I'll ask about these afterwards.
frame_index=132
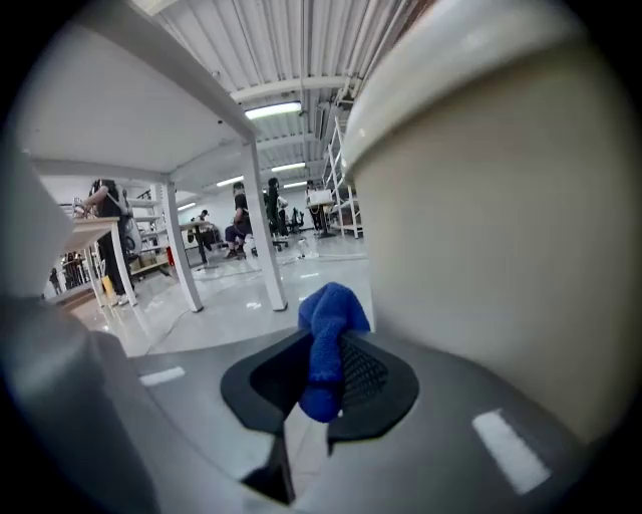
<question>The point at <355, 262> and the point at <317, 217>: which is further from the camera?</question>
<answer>the point at <317, 217></answer>
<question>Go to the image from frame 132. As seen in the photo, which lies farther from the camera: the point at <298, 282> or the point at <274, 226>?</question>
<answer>the point at <274, 226></answer>
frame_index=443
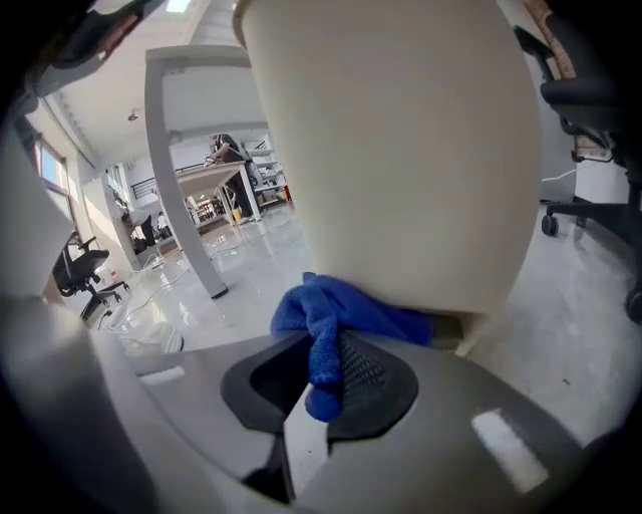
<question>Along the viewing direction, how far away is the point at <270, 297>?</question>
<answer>318 mm</answer>
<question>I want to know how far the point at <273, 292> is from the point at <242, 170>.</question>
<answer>1747 mm</answer>
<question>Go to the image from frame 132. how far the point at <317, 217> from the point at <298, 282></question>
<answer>2596 mm</answer>
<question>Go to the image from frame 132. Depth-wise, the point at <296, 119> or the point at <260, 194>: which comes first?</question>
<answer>the point at <260, 194></answer>
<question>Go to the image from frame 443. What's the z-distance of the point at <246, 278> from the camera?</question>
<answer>428 mm</answer>
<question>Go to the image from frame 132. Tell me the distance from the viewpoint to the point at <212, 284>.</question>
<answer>1025 mm</answer>
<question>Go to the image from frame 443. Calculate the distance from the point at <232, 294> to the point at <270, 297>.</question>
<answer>127 mm</answer>
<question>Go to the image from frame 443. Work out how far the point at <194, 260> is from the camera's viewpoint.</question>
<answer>303 mm</answer>
